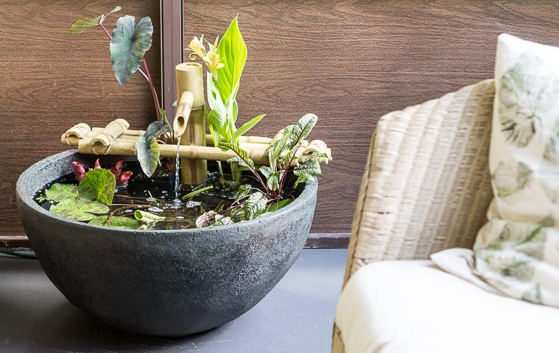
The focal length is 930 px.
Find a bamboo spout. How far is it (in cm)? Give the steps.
Pixel: (190, 119)
Edges: (189, 62), (193, 184)
Span in pixels = √((193 − 189)² + (184 − 62)²) = 122 px
Actual span ≈ 26.4 cm
Distance = focal length × actual span ÷ span in pixels = 930 × 26.4 ÷ 122 = 201.2 cm
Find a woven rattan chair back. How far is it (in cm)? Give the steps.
Pixel: (425, 179)
Edges: (346, 281), (488, 80)
Span in pixels = √((488 − 346)² + (281 − 80)²) = 246 px
Actual span ≈ 40.1 cm
Distance = focal length × actual span ÷ span in pixels = 930 × 40.1 ÷ 246 = 151.6 cm
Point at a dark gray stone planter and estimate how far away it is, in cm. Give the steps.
Pixel: (161, 261)
Edges: (33, 249), (285, 272)
Span in pixels = √((285 − 33)² + (272 − 249)²) = 253 px
Actual span ≈ 48.2 cm
Distance = focal length × actual span ÷ span in pixels = 930 × 48.2 ÷ 253 = 177.2 cm
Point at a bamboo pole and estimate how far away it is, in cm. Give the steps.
Pixel: (172, 151)
Edges: (77, 145), (298, 157)
Span in pixels = √((298 − 77)² + (157 − 145)²) = 221 px
Actual span ≈ 47.9 cm
Distance = focal length × actual span ÷ span in pixels = 930 × 47.9 ÷ 221 = 201.6 cm
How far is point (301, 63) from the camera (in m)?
2.22
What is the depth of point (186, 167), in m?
2.06
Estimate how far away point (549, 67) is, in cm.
146.6
